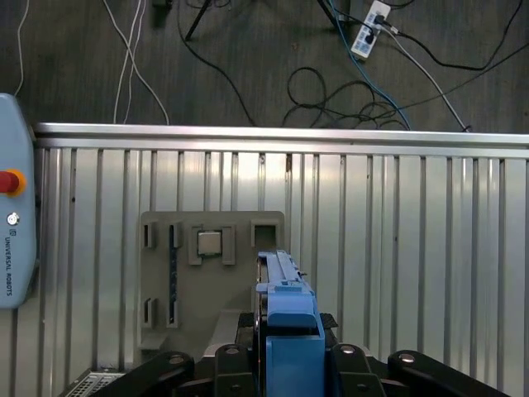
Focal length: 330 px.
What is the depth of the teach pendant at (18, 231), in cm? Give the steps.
Real size ≈ 28.1 cm
Opposite edges: (18, 103), (18, 306)
Size in the image = 306 − 103 = 203 px
Distance = focal length × real size ÷ size in the image = 330 × 28.1 ÷ 203 = 45.7 cm
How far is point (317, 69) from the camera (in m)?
1.34
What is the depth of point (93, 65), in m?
1.34
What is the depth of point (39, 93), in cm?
133.9
